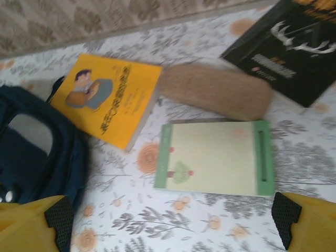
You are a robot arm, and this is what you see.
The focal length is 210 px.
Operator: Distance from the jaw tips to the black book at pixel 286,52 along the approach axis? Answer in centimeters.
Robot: Estimated 23.8 centimeters.
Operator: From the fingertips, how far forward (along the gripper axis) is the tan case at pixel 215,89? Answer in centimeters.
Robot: Close to 19.7 centimeters.
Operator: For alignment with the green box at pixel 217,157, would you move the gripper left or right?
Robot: I'm going with right.
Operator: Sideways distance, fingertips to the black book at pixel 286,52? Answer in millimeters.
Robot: Just about 169 millimeters to the right.
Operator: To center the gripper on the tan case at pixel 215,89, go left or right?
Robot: Confirmed: right.
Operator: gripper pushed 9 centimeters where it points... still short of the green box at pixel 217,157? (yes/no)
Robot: Yes.
